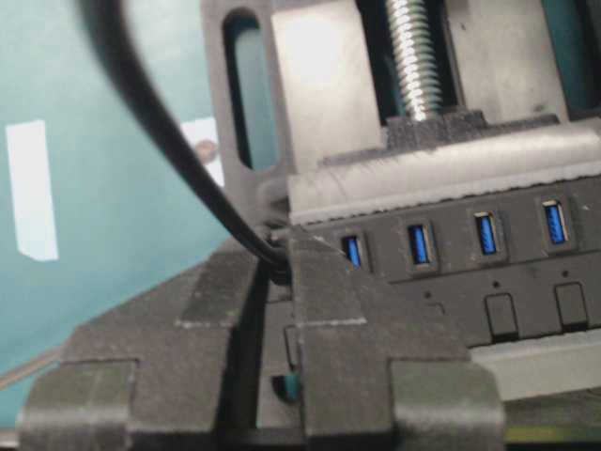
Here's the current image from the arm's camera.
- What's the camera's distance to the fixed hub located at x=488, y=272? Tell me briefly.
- That's 7.3 inches.
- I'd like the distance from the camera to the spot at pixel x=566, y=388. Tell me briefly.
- I'd say 7.2 inches.
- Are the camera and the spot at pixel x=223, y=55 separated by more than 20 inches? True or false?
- False
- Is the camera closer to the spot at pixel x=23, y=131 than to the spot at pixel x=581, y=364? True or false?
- False
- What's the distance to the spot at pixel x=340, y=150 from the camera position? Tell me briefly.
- That's 8.8 inches.
